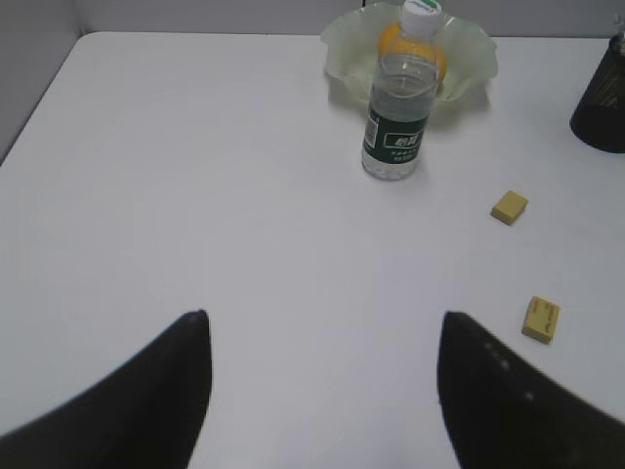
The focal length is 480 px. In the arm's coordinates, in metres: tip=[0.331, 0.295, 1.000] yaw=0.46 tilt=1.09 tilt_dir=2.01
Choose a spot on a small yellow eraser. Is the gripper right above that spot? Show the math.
Small yellow eraser: at (541, 317)
Spot straight below the gripper: below the image
Error right in the image ~ 0.190 m
Error up in the image ~ 0.142 m
Image right, in the arm's axes = (cos(yaw), sin(yaw)) = (cos(0.46), sin(0.46)) = (0.896, 0.444)
Image up, in the arm's axes = (-sin(yaw), cos(yaw)) = (-0.444, 0.896)
Move = error right * image right + error up * image up = 0.190 * (0.896, 0.444) + 0.142 * (-0.444, 0.896) = (0.107, 0.212) m
New position = tip + move = (0.331, 0.295) + (0.107, 0.212) = (0.438, 0.507) m
Length of the move = sqrt(0.107**2 + 0.212**2) = 0.237 m
Lined up (within 0.02 m)? 0.237 >= 0.02, so no
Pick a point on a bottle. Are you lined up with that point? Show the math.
Bottle: at (404, 87)
Spot straight below the gripper: below the image
Error right in the image ~ 0.082 m
Error up in the image ~ 0.309 m
Image right, in the arm's axes = (cos(yaw), sin(yaw)) = (cos(0.46), sin(0.46)) = (0.896, 0.444)
Image up, in the arm's axes = (-sin(yaw), cos(yaw)) = (-0.444, 0.896)
Move = error right * image right + error up * image up = 0.082 * (0.896, 0.444) + 0.309 * (-0.444, 0.896) = (-0.064, 0.313) m
New position = tip + move = (0.331, 0.295) + (-0.064, 0.313) = (0.267, 0.608) m
Length of the move = sqrt((-0.064)**2 + 0.313**2) = 0.319 m
Lined up (within 0.02 m)? 0.319 >= 0.02, so no
